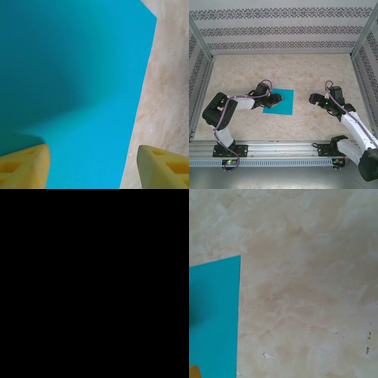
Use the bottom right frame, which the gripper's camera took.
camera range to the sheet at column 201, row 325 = 29.3 centimetres
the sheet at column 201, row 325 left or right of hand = Left
